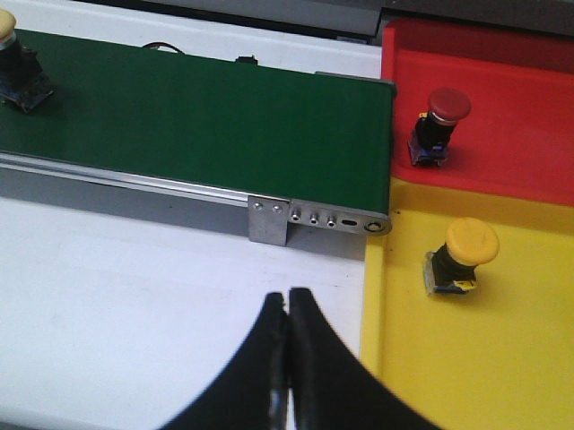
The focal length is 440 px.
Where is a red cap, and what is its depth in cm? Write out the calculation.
Location: (449, 103)
Edge pixels: (431, 95), (468, 114)
Apparent span = √((468 − 431)² + (114 − 95)²) = 42 px
True span ≈ 3.7 cm
Depth = focal length × true span / apparent span = 440 × 3.7 / 42 = 38.8 cm
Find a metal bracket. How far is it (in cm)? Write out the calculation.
Location: (267, 212)
Edge pixels: (248, 219), (287, 222)
Apparent span = √((287 − 248)² + (222 − 219)²) = 39 px
True span ≈ 3.3 cm
Depth = focal length × true span / apparent span = 440 × 3.3 / 39 = 37.2 cm
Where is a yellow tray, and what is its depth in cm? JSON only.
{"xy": [479, 360], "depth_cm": 34.7}
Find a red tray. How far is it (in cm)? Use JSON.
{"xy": [511, 150], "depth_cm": 47.2}
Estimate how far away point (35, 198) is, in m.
0.419
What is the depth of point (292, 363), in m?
0.089
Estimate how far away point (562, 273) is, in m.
0.393
